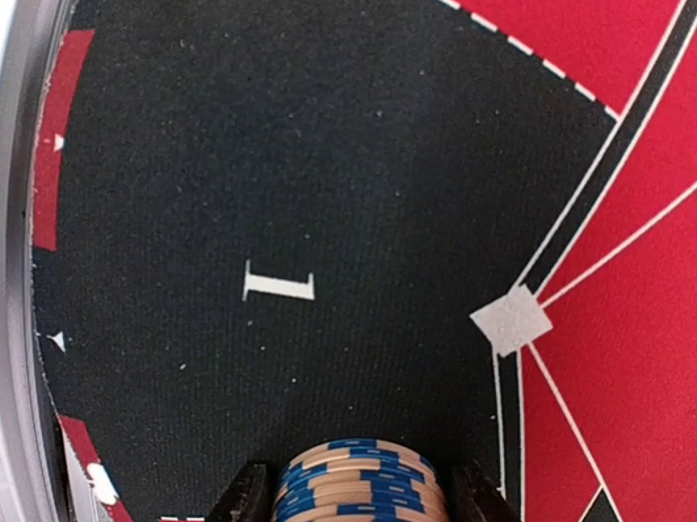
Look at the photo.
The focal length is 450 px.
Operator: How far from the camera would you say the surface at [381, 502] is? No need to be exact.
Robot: Around 7 cm
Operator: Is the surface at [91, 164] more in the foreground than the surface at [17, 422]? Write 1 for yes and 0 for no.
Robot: 1
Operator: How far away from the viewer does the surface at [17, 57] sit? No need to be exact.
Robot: Around 7 cm
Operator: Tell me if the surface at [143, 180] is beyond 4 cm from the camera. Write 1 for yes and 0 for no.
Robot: 1
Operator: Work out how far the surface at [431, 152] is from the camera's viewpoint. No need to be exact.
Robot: Around 7 cm
